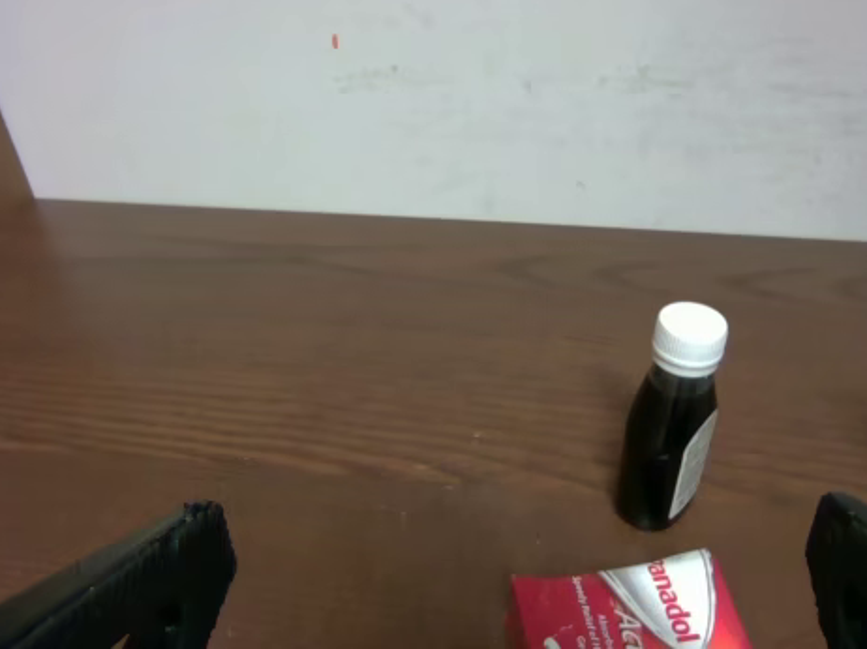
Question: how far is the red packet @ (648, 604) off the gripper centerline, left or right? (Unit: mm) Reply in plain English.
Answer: Approximately 54mm to the right.

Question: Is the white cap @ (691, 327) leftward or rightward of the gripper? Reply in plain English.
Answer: right

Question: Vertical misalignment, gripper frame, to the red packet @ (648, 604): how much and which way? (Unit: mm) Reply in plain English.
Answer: Roughly 127mm down.

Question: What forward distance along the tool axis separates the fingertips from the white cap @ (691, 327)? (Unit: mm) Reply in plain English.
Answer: 157mm forward.

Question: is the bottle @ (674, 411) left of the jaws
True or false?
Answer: False.

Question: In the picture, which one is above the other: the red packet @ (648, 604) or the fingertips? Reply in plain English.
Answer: In the picture, the fingertips are above the red packet @ (648, 604).

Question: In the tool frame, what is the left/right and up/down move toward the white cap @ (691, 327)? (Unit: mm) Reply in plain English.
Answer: Move the gripper 78mm to the right and 46mm down.

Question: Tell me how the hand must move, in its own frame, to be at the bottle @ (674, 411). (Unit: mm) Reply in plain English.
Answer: Measured from the fingertips in the gripper's own frame, the bottle @ (674, 411) lies 75mm to the right, 85mm down and 151mm forward.

